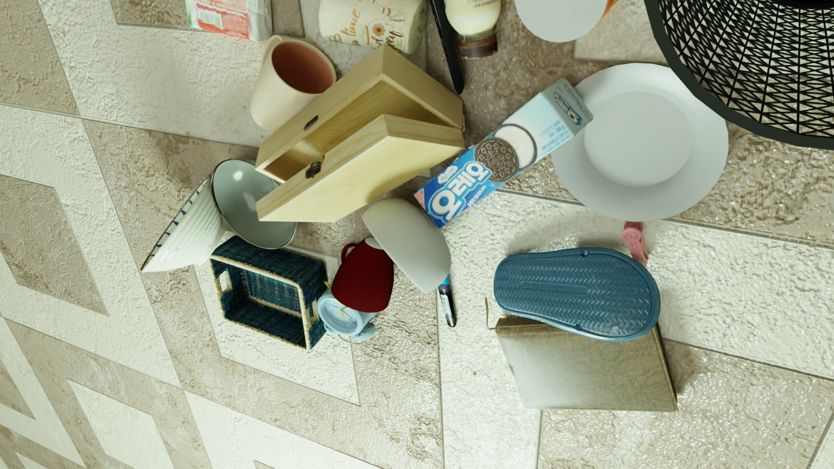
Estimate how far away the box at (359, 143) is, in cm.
71.0
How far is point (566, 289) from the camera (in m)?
0.686
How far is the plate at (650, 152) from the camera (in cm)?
62.0
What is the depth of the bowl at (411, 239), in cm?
76.2
